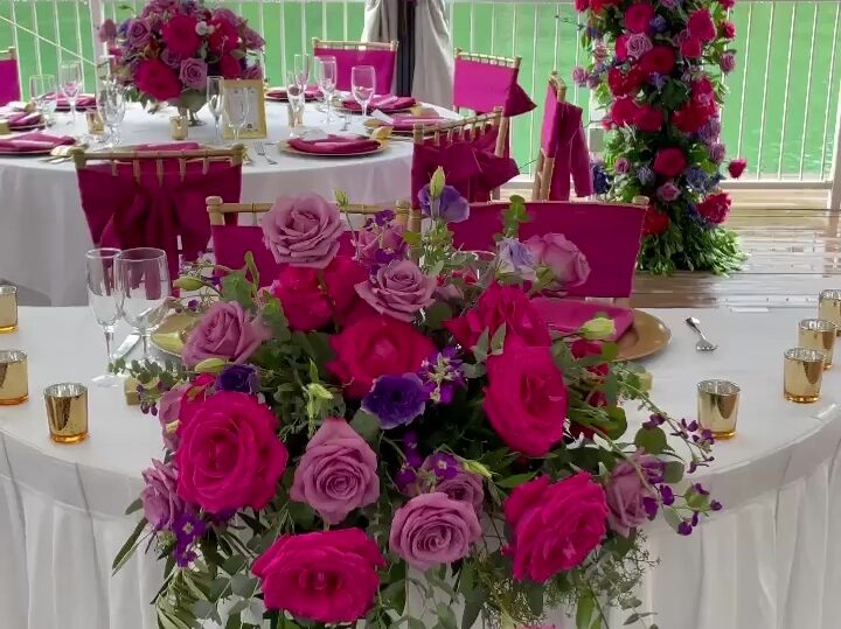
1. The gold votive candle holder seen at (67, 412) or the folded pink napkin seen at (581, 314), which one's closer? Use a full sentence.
Of the folded pink napkin seen at (581, 314) and the gold votive candle holder seen at (67, 412), the one in front from the camera's view is the gold votive candle holder.
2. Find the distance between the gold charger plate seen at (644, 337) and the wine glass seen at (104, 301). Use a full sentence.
As the crow flies, the gold charger plate seen at (644, 337) to the wine glass seen at (104, 301) is 0.9 m.
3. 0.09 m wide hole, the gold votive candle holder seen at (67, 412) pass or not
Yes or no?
yes
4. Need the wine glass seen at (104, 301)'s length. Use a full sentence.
Taking its longest dimension, the wine glass seen at (104, 301) measures about 0.2 m.
